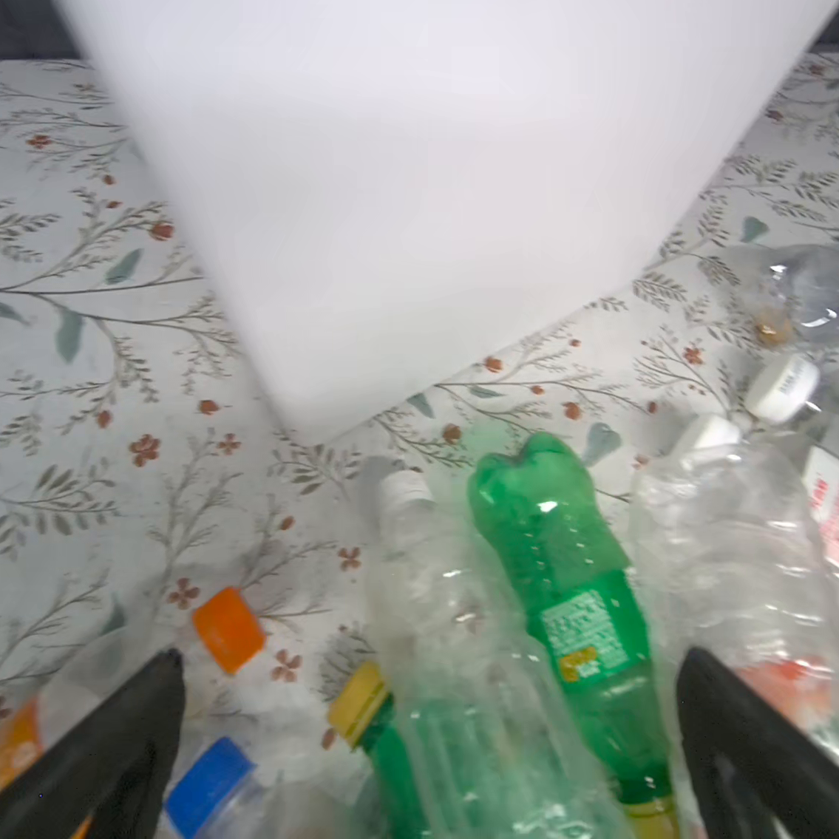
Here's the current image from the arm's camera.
| hand lateral shift for the green bottle @ (549, 536) | right 5.7 centimeters |
| the green bottle @ (549, 536) range from camera | 22.5 centimeters |
